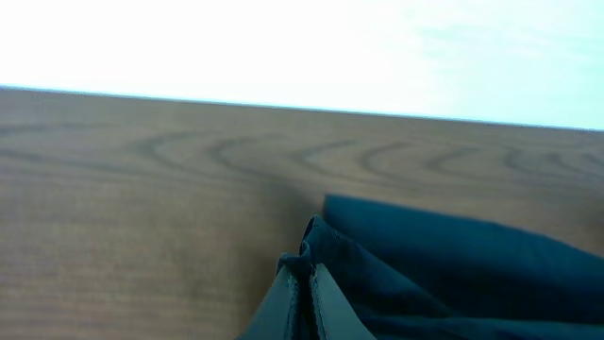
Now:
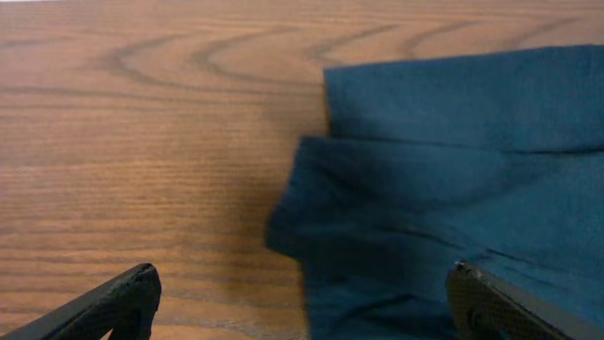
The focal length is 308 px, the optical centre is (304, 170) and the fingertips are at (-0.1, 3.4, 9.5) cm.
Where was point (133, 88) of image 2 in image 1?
[159, 169]
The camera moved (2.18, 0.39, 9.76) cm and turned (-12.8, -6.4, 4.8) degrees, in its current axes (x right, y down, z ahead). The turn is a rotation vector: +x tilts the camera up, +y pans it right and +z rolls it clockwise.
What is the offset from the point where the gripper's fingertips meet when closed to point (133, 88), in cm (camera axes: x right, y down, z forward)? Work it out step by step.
Match in image 1: (159, 169)
Lens distortion: small
With the camera's turn undone = (159, 169) rotated by (12.8, 6.4, -4.8) degrees = (194, 111)
Disparity in x = 194 − 133 = 61 px
Pixels from centre = 194 − 304 = -110 px
Depth = (focal length × move right − pixels from centre × move ahead) / disparity = (308 × 2.18 − (-110) × 9.76) / 61 = (671.44 − (-1073.6)) / 61 = 1745.04 / 61 = 28.6 cm
Right of the camera ≈ -16.1 cm
Down from the camera ≈ -7.7 cm
Offset = (right, down, depth) − fingertips = (-16.1, -7.7, 28.6) − (-0.1, 3.4, 9.5) = (-16.0, -11.1, 19.1) cm
Would closing now pinch that exact spot? no
